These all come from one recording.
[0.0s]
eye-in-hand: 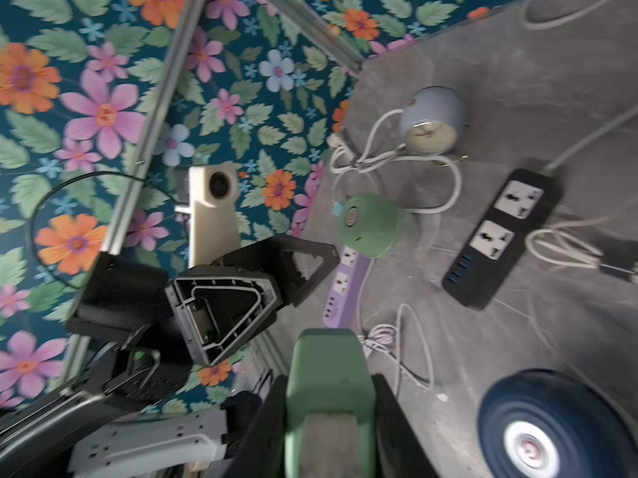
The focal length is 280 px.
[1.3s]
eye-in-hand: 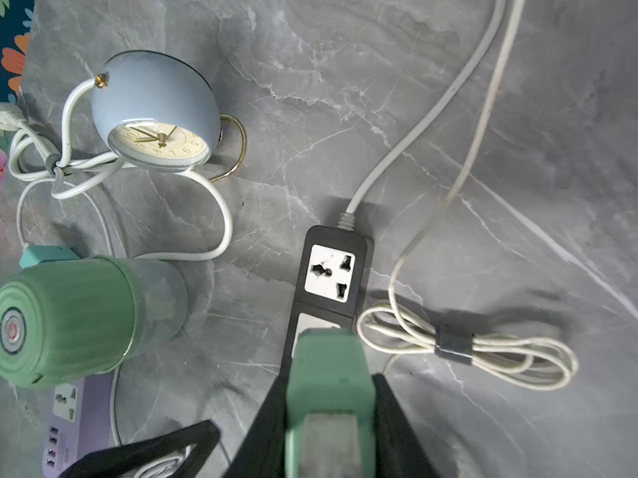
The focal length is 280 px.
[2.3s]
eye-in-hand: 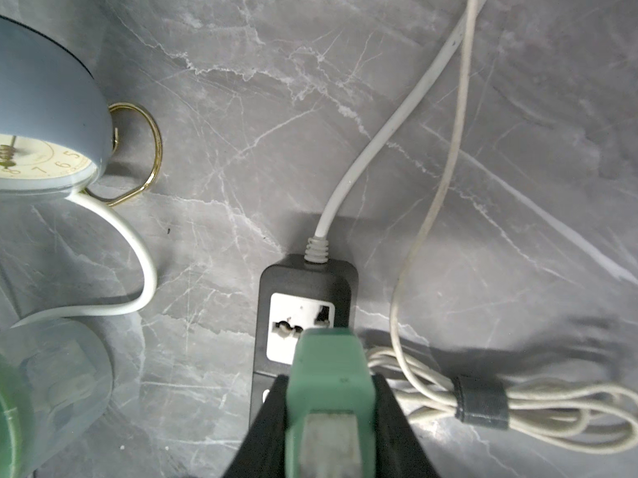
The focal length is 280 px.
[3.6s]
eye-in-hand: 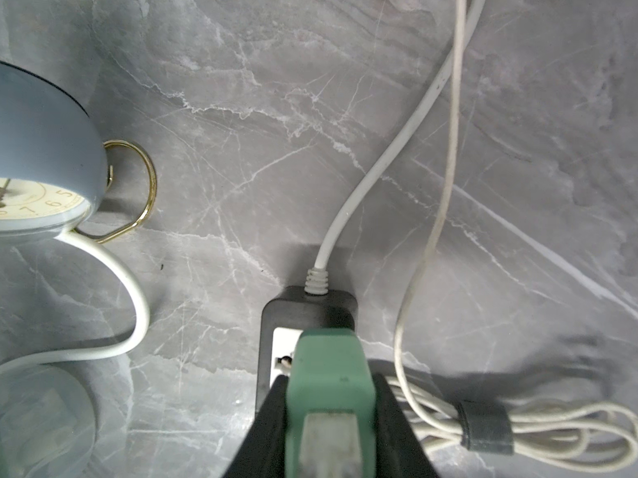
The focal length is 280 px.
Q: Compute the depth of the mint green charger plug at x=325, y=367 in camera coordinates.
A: 8.3 centimetres
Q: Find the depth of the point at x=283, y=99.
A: 16.7 centimetres
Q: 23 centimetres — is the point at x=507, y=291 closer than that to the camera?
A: yes
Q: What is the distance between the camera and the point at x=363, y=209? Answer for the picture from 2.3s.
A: 16.0 centimetres
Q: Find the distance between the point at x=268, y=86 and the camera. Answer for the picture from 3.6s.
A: 16.8 centimetres
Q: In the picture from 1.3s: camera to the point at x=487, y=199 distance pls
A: 20.0 centimetres
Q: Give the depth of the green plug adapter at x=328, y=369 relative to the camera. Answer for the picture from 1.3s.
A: 8.3 centimetres
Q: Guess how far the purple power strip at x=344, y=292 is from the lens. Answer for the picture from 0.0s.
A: 49.5 centimetres
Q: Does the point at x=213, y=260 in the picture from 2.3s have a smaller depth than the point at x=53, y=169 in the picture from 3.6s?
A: no
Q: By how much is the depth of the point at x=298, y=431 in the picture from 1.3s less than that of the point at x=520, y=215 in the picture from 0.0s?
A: 22.2 centimetres
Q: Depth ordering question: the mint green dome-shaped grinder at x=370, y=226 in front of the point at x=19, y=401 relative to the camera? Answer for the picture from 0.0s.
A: yes
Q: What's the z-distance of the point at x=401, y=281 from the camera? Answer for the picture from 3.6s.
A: 15.8 centimetres
